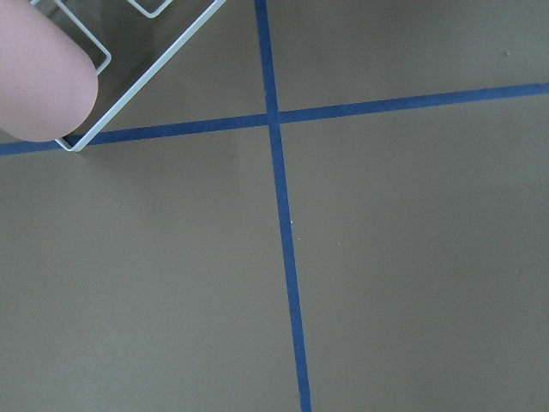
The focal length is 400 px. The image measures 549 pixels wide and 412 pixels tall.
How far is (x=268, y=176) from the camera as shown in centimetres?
35.2

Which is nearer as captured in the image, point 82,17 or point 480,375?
point 82,17

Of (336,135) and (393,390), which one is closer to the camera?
(336,135)

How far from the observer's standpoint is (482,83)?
1.139 ft

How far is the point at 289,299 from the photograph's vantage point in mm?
364

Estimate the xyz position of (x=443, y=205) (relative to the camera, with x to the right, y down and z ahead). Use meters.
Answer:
(0.152, -0.002, 0.357)

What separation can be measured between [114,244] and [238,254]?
110 millimetres

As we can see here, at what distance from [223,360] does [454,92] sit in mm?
318

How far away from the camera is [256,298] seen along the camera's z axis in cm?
36.3

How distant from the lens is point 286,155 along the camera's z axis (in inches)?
13.80

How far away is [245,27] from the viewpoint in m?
0.339

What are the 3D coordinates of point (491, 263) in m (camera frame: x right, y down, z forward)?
(0.199, 0.051, 0.363)

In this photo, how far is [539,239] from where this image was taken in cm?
36.2

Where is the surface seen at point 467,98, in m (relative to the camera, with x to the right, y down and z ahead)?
(0.169, -0.096, 0.348)

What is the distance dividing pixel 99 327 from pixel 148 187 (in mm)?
137

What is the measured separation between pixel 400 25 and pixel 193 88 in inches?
7.31

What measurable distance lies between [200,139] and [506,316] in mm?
324

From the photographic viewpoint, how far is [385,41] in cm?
34.2

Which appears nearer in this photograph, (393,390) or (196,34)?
(196,34)

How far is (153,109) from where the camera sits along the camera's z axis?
1.130 ft
